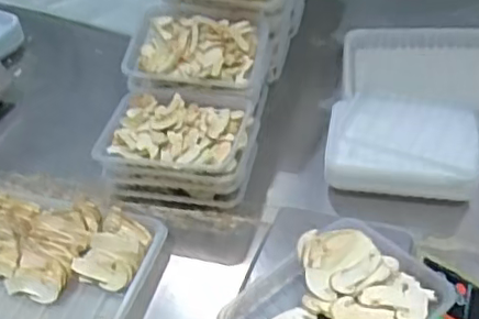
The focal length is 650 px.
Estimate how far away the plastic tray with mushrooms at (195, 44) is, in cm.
89.9
